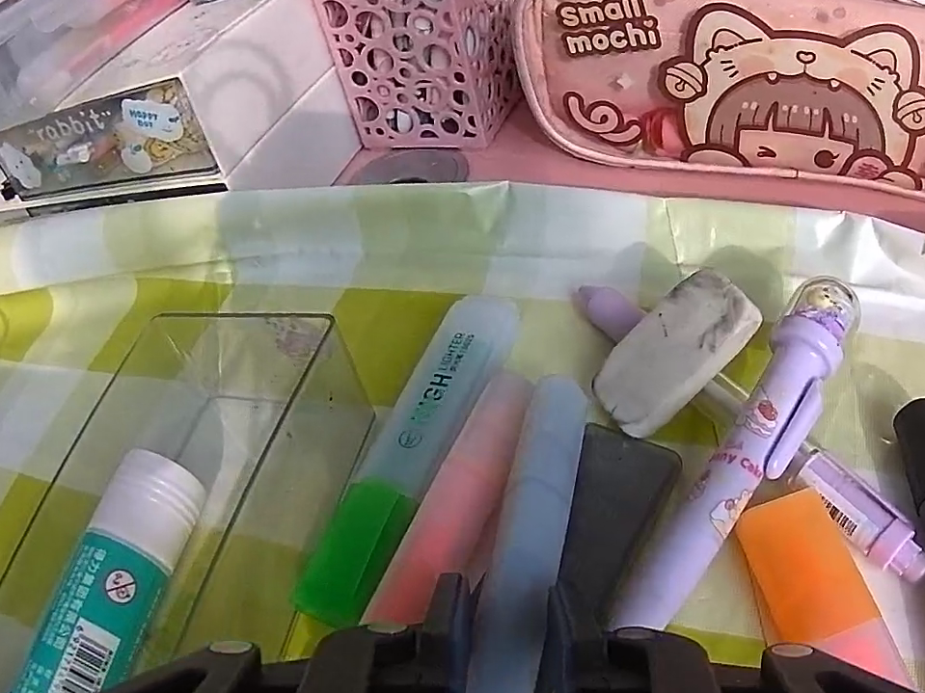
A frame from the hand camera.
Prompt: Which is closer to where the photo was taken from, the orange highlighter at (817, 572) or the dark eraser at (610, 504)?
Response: The orange highlighter

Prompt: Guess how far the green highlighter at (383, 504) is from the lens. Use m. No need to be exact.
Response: 0.19 metres

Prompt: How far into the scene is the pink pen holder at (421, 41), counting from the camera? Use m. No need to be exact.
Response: 0.27 metres

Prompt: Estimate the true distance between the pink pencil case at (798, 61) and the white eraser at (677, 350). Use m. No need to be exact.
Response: 0.12 metres

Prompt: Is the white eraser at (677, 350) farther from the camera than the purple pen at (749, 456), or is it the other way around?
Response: The white eraser

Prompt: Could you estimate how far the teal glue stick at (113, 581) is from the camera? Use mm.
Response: 170 millimetres

